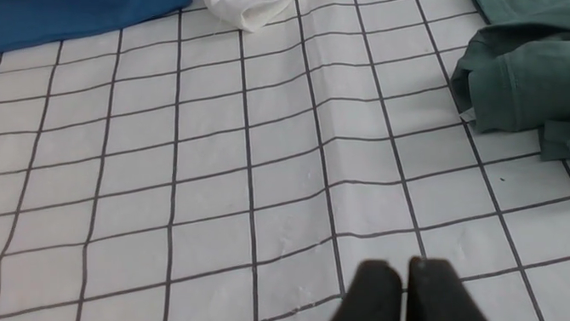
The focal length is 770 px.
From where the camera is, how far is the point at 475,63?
0.475 meters

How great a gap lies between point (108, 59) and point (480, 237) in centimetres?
33.8

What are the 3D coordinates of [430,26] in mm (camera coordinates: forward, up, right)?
(561, 100, 108)

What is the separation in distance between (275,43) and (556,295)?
30.0 cm

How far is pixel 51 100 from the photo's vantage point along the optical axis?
1.923ft

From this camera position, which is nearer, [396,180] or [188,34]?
[396,180]

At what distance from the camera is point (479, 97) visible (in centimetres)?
43.9

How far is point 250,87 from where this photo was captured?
55.2 cm

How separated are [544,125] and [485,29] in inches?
3.18

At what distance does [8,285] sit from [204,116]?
161mm

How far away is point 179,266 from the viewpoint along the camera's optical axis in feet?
1.459

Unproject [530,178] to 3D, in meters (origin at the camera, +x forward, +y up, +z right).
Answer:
(0.432, -0.011, 0.142)

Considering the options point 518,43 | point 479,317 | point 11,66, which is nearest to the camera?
point 479,317

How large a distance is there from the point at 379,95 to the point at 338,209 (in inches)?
4.23

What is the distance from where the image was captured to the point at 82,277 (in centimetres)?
45.5

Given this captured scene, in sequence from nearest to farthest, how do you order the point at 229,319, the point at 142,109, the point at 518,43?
1. the point at 229,319
2. the point at 518,43
3. the point at 142,109

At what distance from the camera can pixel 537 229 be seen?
406 millimetres

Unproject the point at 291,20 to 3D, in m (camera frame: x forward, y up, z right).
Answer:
(0.604, 0.110, 0.005)

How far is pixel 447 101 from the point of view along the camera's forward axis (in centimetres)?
49.6

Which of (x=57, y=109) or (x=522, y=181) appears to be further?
(x=57, y=109)

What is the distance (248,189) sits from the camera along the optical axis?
0.478 m

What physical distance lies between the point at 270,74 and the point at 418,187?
0.534 feet

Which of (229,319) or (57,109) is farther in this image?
(57,109)
